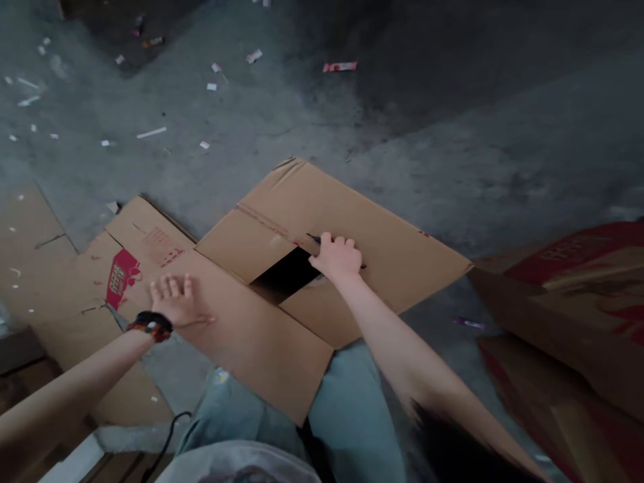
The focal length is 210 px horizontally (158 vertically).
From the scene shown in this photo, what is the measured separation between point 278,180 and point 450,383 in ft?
1.50

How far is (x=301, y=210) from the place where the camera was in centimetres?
45.5

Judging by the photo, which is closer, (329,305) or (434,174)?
(329,305)

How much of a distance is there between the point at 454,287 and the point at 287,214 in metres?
0.93

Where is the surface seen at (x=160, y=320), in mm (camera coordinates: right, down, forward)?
(-247, 166, 274)

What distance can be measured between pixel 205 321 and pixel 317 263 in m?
0.28

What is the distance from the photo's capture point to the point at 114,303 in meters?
1.03

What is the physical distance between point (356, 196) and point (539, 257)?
756mm

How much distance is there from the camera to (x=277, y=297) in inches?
21.19

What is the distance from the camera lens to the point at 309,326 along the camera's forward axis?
0.51m

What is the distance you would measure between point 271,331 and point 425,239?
0.41 m

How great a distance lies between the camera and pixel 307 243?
0.47 m

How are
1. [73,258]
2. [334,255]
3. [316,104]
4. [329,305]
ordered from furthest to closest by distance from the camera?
1. [73,258]
2. [316,104]
3. [329,305]
4. [334,255]

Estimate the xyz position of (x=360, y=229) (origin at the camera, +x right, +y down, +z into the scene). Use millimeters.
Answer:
(71, -31, 461)

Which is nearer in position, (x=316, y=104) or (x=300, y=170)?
(x=300, y=170)

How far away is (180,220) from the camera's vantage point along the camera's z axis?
922 mm

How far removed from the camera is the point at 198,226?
933 mm

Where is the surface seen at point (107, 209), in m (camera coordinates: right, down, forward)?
(-1.162, -0.235, 0.886)

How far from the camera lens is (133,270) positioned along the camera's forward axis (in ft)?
3.21

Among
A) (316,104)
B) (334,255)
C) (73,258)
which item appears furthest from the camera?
(73,258)

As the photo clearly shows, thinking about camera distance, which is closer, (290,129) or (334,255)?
(334,255)

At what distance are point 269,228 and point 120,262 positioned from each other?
1.18 m

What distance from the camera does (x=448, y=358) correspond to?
1.24 metres
